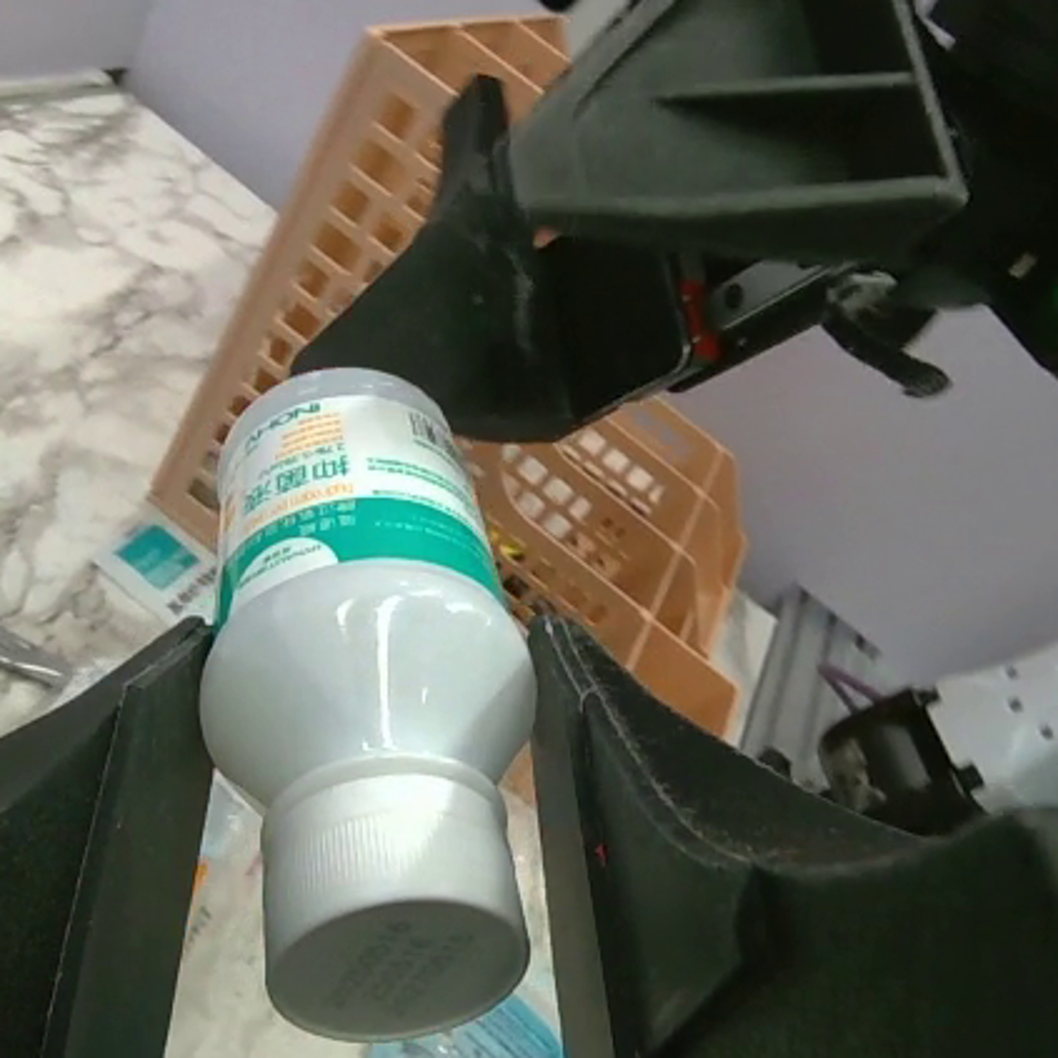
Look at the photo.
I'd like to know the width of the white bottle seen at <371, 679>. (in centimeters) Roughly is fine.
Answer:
About 4 cm, judging by the image.
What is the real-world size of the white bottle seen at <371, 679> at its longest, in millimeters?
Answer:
That's around 97 mm.
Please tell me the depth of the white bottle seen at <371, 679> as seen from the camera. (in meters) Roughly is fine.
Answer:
0.11 m or so.
